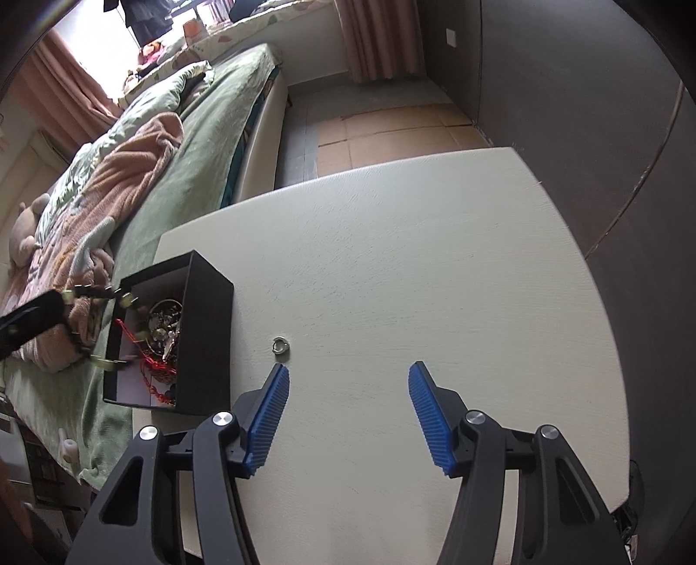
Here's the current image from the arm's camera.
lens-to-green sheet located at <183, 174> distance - 37.5 cm
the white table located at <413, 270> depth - 19.4 cm
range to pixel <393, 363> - 17.1 cm
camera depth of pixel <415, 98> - 106.3 cm
